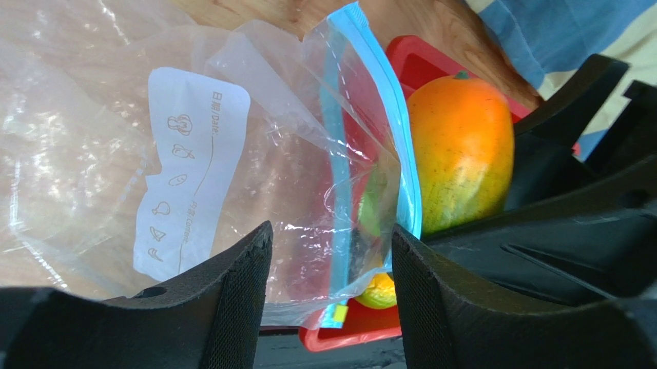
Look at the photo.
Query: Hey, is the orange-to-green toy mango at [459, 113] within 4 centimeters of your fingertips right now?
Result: No.
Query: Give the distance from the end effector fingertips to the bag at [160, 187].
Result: 17.7 centimeters.
